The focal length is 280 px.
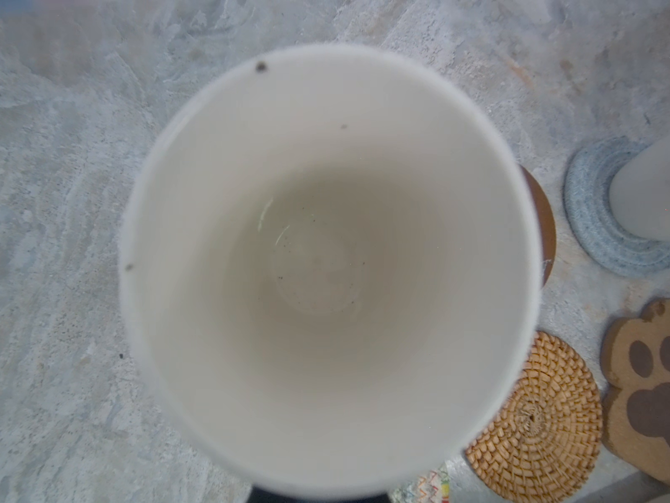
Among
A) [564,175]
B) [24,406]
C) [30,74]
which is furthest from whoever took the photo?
[564,175]

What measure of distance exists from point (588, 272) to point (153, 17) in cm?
36.1

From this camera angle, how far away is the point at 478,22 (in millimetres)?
239

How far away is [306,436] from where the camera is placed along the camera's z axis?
64 mm

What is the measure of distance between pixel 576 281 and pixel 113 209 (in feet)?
1.087

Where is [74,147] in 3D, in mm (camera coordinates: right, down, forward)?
(-168, -63, 168)

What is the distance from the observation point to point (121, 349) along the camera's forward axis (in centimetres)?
16.0

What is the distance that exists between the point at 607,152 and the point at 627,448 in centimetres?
20.2

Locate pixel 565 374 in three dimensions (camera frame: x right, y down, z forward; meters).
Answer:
(0.160, 0.081, 0.212)

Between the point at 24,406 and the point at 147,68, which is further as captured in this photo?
the point at 147,68

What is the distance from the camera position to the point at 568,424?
0.209 metres

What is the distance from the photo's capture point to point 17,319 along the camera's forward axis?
0.494 feet

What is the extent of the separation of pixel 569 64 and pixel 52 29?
385 mm

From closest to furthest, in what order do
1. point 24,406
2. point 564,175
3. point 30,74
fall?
point 24,406, point 30,74, point 564,175

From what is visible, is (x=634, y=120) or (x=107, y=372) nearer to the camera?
(x=107, y=372)

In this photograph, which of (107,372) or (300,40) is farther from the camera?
(300,40)

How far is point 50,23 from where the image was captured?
174 mm

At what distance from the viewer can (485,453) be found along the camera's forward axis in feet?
0.638

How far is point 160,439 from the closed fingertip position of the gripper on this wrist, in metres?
0.129

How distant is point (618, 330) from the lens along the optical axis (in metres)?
0.224

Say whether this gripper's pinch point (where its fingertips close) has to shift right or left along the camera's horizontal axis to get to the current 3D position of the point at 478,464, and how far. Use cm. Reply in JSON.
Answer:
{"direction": "right", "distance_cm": 10.3}

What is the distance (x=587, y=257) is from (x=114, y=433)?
34.7cm

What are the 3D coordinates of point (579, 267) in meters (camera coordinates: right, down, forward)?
(0.184, 0.012, 0.232)

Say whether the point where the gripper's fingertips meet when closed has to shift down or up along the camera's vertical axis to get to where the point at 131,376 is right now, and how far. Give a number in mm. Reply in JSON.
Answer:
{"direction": "down", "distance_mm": 18}

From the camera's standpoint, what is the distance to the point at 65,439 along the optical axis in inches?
5.86

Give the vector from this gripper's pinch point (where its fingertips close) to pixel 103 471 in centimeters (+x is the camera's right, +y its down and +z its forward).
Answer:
(-12.7, 6.8, 5.9)
